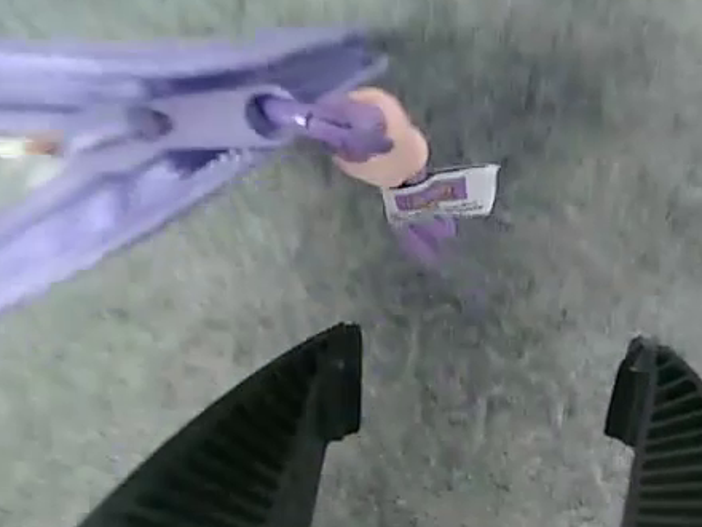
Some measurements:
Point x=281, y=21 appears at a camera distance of 11.4 inches.
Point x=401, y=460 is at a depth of 10.8 inches.
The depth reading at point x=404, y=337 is 10.8 inches.
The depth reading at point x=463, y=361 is 10.6 inches.
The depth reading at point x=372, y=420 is 10.9 inches.
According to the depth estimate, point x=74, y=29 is 12.1 inches from the camera.
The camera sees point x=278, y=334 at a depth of 11.3 inches.
